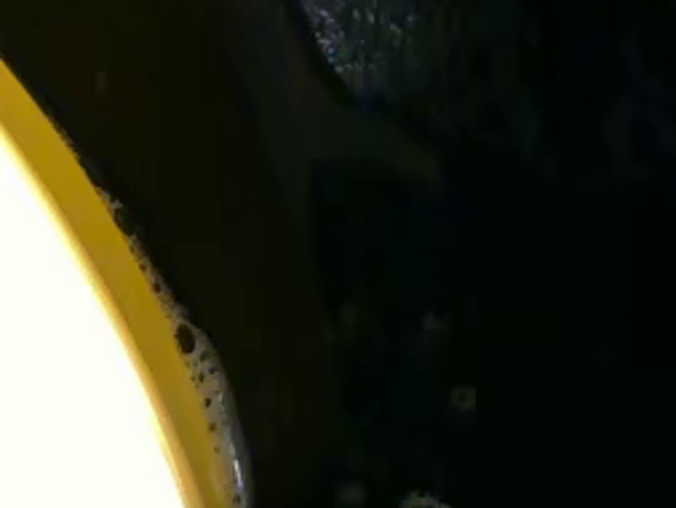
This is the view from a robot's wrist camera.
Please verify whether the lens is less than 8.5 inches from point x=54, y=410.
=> Yes
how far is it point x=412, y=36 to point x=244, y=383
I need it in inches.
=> 1.5 inches
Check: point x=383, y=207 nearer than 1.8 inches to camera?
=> No
